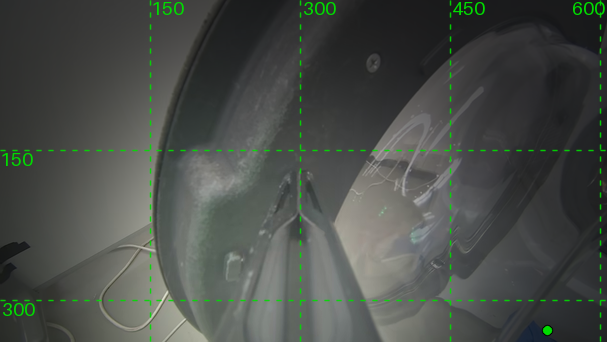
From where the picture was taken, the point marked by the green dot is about 0.417 m away.
